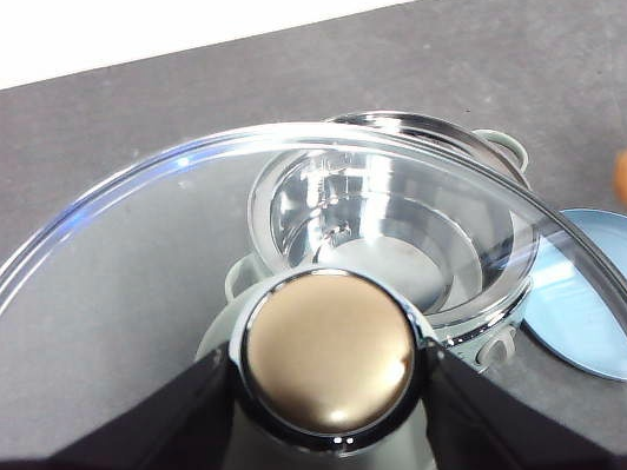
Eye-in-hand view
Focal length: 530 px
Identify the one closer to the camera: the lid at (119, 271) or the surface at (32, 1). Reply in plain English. That's the lid at (119, 271).
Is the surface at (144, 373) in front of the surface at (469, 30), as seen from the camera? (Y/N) Y
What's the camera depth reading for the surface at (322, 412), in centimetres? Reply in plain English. Depth: 10.3 centimeters.
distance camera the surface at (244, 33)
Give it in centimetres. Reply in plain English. 86.6 centimeters or so.
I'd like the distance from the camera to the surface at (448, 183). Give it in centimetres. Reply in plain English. I'd say 21.9 centimeters.
